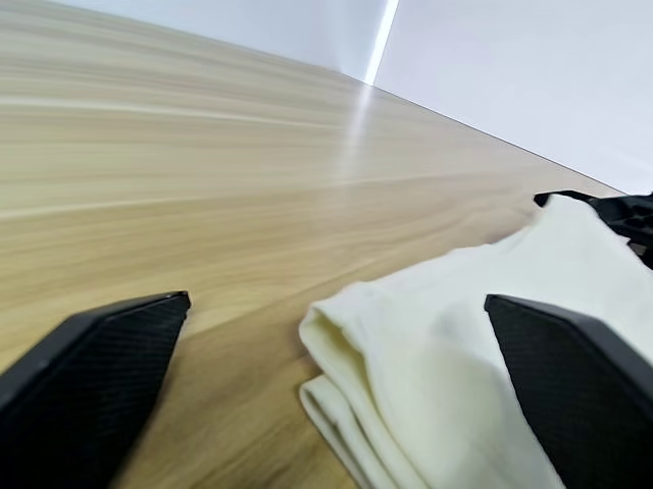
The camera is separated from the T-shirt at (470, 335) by 108 millimetres.
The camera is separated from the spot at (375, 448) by 81 millimetres.
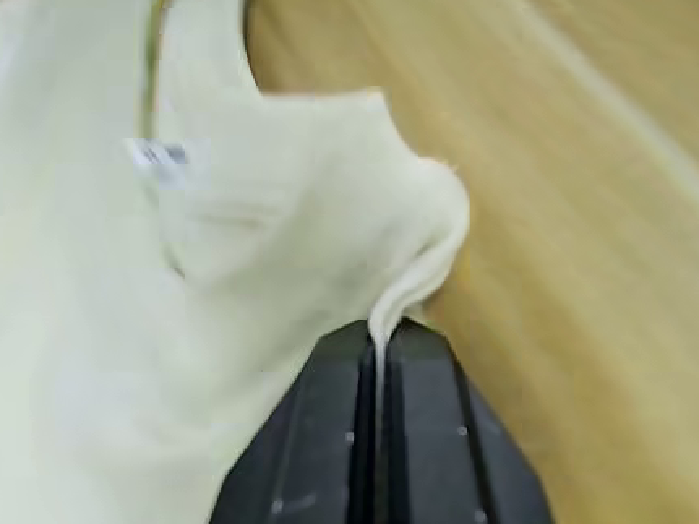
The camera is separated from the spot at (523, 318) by 96 millimetres.
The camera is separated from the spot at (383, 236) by 100 millimetres.
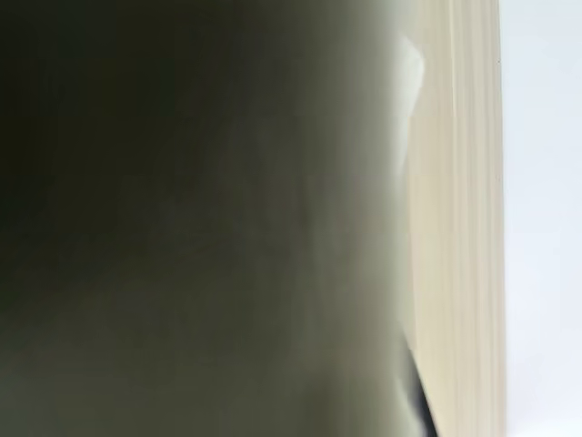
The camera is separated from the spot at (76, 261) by 85 millimetres.
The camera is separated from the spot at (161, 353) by 95 millimetres.
